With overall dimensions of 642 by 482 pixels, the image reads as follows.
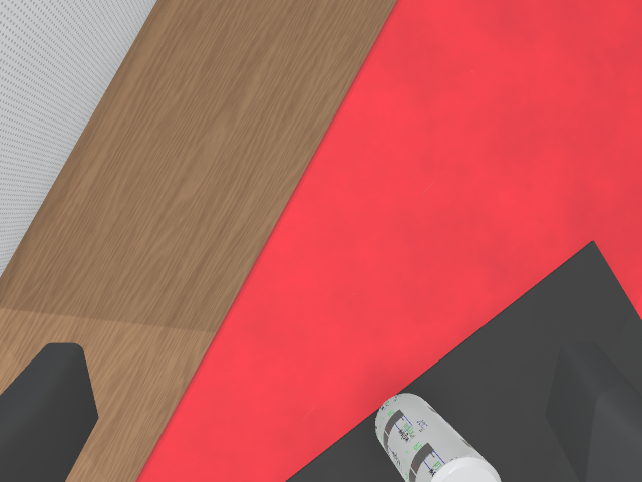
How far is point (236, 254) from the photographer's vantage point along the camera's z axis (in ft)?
3.458

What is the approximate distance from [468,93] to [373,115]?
0.292 ft

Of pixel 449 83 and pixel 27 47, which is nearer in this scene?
pixel 449 83

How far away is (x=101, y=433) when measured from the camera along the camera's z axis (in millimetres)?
1033

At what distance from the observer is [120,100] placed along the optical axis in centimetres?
100.5

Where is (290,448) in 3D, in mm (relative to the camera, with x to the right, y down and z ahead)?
(-26, 176, 468)

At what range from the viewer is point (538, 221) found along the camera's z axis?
19.46 inches

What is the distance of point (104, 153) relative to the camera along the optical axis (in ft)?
3.299

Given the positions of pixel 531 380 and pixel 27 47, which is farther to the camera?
pixel 27 47

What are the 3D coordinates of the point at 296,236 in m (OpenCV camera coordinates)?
(-0.020, -0.004, 0.459)

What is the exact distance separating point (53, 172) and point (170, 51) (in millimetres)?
298

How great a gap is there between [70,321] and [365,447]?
729 mm

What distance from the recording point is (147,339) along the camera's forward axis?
103.7 centimetres

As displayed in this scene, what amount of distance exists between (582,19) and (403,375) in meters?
0.359

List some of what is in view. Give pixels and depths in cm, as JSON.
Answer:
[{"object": "can", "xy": [427, 444], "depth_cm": 38.0}]

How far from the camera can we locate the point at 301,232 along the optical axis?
459mm

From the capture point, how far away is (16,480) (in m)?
0.102
